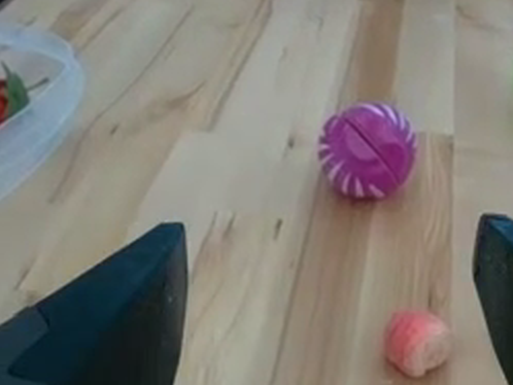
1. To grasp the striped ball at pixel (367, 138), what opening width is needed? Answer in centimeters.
I'd say 5.3 cm.
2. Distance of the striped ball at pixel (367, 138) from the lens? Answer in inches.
14.4 in, roughly.
